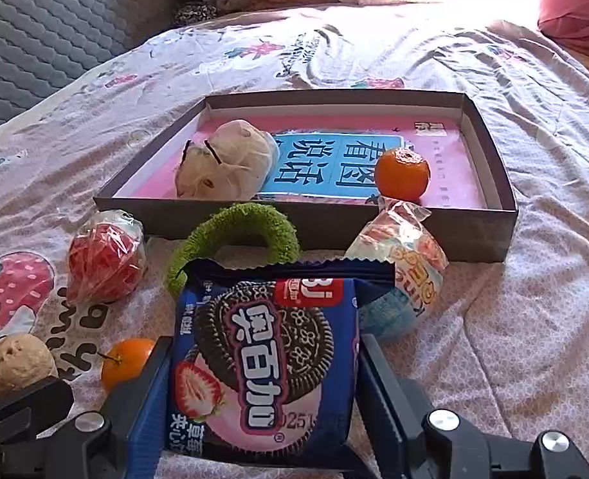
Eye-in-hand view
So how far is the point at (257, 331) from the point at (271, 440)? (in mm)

30 mm

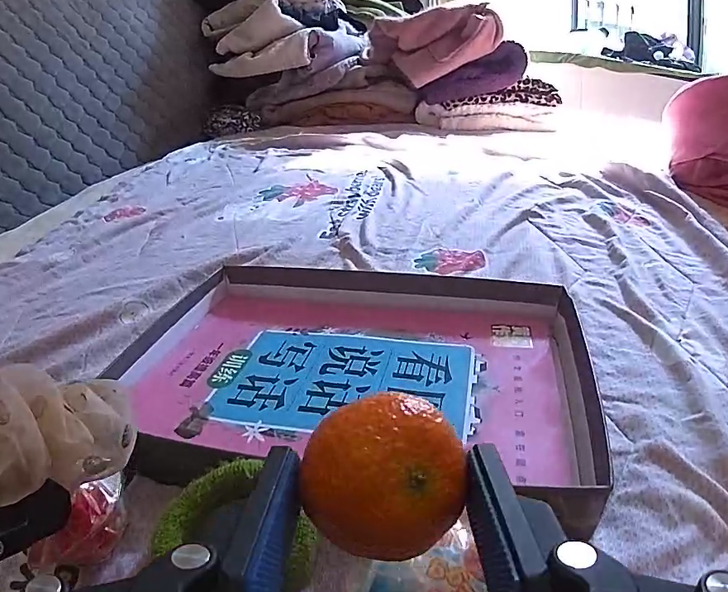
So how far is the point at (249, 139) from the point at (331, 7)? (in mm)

670 mm

